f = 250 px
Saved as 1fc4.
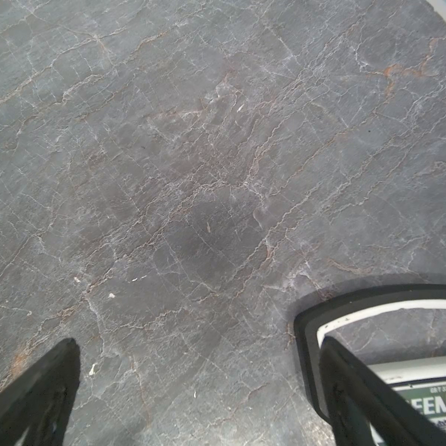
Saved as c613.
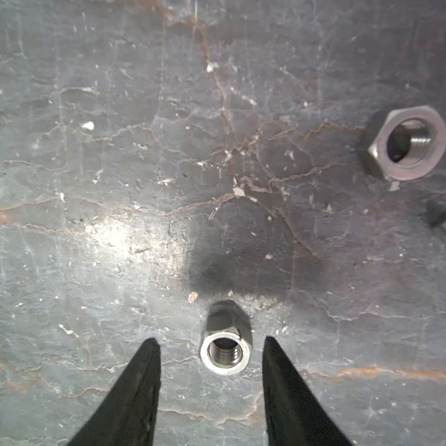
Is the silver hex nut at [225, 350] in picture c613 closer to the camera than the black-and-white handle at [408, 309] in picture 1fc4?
yes
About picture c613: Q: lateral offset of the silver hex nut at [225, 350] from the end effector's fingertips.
right: 8 mm
